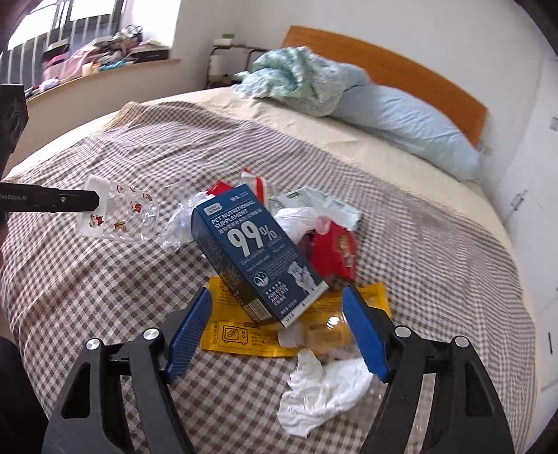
Input: What's the length of the vector from the dark blue carton at (x=254, y=259) to the yellow wrapper at (x=237, y=331)? No need to be exact. Tell me briefly.
Output: Around 9 cm, point to point.
Input: Determine the distance from pixel (x=308, y=372) to pixel (x=256, y=129). No need to be exact. Tell me briefly.
Output: Roughly 65 cm.
Input: Is pixel (x=243, y=68) more in the foreground than the dark blue carton at (x=254, y=259)? Return a boolean.
Output: False
Input: Answer this for the image: the yellow wrapper at (x=237, y=331) closer to the camera than pixel (x=324, y=174)? Return a boolean.
Output: True
Input: What depth does the camera see pixel (x=418, y=349) at? No need to be exact. Tell me briefly.
Output: Approximately 6 cm.
